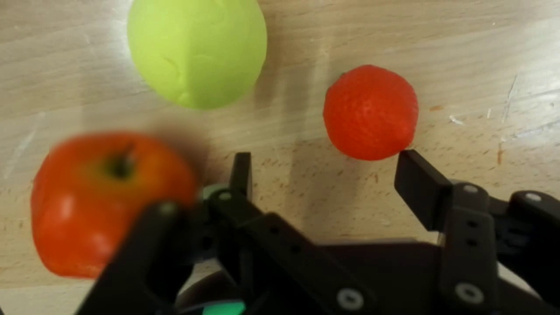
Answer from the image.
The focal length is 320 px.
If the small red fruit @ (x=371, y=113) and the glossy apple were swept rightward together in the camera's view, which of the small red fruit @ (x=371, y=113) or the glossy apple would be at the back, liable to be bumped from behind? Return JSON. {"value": "the glossy apple"}
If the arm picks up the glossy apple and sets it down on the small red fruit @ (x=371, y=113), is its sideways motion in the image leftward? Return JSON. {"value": "no"}
